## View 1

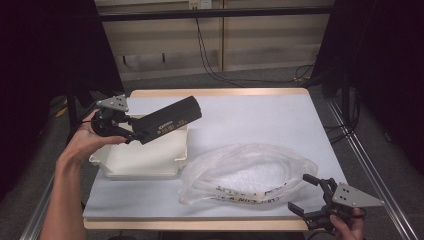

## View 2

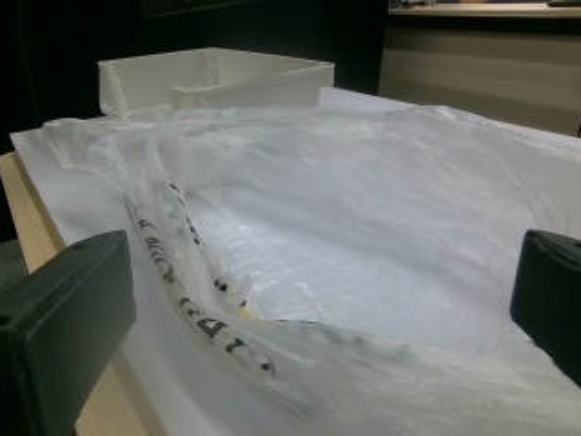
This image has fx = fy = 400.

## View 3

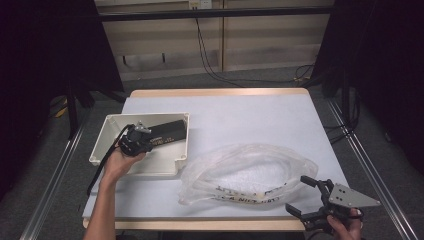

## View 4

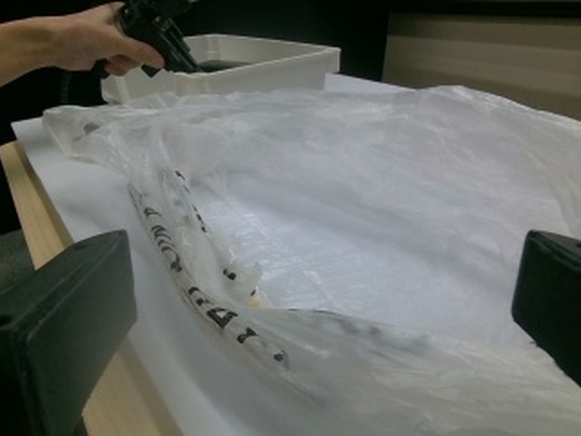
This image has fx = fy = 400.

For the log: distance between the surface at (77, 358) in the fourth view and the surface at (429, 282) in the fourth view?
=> Just about 19.9 cm.
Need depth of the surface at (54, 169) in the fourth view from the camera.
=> I'd estimate 38.8 cm.
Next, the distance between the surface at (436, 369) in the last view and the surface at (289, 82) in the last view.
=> Close to 36.0 cm.
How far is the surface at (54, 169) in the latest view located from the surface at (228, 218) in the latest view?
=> My estimate is 21.6 cm.
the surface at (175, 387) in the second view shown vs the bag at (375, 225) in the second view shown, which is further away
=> Farther: the bag at (375, 225) in the second view shown
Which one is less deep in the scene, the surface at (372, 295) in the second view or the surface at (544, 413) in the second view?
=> The surface at (544, 413) in the second view, by the look of it.
